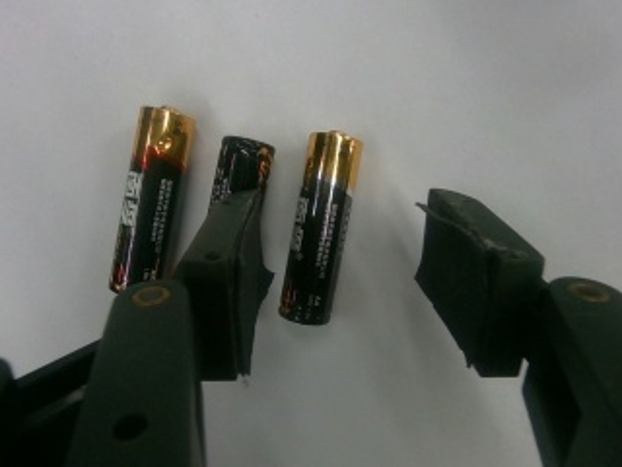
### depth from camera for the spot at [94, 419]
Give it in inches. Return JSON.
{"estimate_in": 2.0}

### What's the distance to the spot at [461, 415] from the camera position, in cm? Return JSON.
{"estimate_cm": 12.0}

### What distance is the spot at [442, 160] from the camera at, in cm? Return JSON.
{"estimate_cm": 11.7}

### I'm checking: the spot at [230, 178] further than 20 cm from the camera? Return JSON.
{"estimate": false}

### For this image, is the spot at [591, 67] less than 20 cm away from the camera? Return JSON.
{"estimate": true}

